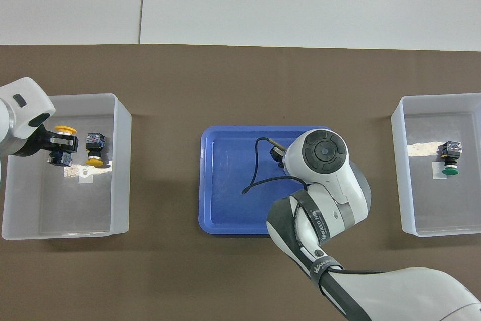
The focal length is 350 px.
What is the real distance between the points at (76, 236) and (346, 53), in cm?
83.4
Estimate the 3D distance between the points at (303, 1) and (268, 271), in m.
0.736
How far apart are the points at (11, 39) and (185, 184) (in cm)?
63.1
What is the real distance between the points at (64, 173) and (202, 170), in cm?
35.8
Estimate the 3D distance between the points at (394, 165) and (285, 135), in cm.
28.9
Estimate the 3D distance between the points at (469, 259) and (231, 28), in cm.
86.1
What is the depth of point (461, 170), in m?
0.882
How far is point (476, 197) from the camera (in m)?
0.881
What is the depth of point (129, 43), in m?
0.928
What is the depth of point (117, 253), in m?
0.848
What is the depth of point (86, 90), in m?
0.907
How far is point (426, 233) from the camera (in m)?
0.861
